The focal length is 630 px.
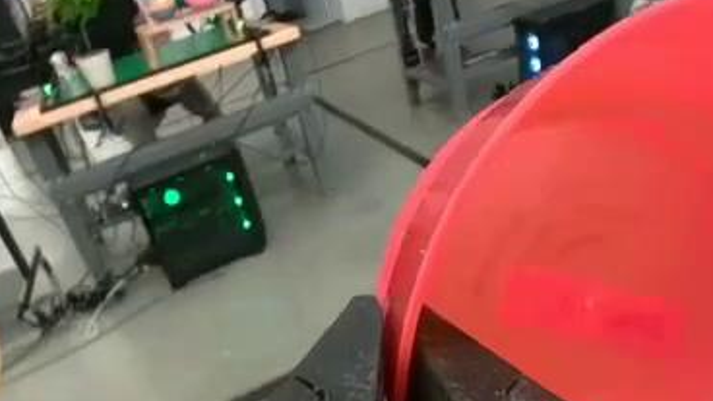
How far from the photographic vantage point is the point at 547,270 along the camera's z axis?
14.8 cm

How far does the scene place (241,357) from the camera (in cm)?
206.4

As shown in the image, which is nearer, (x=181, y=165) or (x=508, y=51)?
(x=181, y=165)

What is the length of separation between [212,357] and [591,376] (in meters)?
2.083

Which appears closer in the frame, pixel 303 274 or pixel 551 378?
pixel 551 378

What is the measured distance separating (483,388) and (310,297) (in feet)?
7.338

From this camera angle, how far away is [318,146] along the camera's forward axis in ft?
9.548

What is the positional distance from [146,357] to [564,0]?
8.329 ft

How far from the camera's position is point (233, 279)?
98.72 inches

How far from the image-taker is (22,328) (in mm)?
2556

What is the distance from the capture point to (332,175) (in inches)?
123.70

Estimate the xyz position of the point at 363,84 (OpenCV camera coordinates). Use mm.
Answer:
(39, -792, 4322)

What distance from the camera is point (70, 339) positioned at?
2.399 metres

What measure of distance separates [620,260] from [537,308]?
23 mm

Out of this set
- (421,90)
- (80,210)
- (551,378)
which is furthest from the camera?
(421,90)

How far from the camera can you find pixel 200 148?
8.297 ft

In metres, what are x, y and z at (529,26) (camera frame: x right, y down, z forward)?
(0.818, -0.826, 3.032)

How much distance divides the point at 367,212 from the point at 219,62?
876mm

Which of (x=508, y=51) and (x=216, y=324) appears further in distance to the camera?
(x=508, y=51)

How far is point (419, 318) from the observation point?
0.300 feet

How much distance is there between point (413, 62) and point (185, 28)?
136.8 cm

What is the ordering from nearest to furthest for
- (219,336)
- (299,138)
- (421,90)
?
(219,336)
(299,138)
(421,90)

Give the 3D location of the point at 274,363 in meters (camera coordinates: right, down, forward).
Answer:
(-0.269, 0.527, 2.004)
